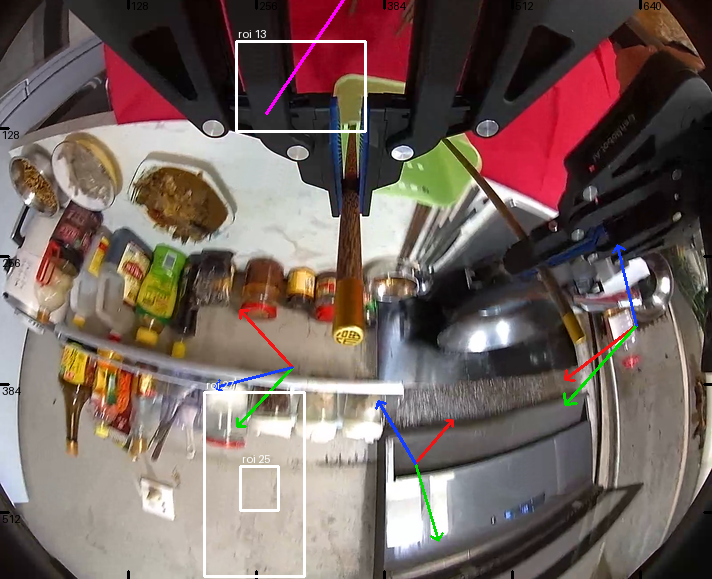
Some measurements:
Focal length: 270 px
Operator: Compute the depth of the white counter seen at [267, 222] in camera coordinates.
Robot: about 51 centimeters
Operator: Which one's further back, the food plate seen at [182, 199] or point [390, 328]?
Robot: point [390, 328]
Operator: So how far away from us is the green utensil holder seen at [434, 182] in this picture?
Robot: about 29 centimeters
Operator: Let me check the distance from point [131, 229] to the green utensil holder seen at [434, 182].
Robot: about 66 centimeters
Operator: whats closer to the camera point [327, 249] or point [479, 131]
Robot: point [479, 131]
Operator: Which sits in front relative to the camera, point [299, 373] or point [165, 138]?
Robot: point [165, 138]
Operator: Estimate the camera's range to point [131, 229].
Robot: about 50 centimeters
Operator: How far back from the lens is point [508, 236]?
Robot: about 51 centimeters
